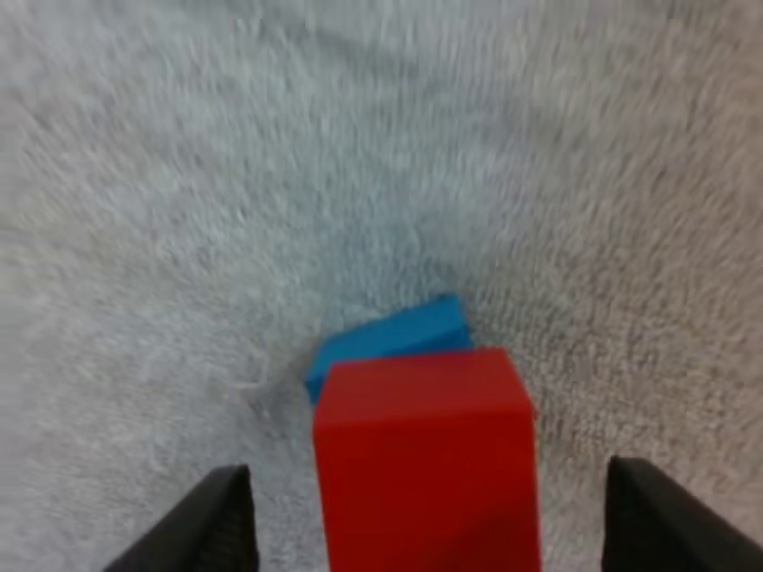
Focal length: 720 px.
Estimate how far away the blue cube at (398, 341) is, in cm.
16.9
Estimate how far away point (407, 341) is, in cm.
17.2
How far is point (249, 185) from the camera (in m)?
0.189
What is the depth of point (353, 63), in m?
0.179
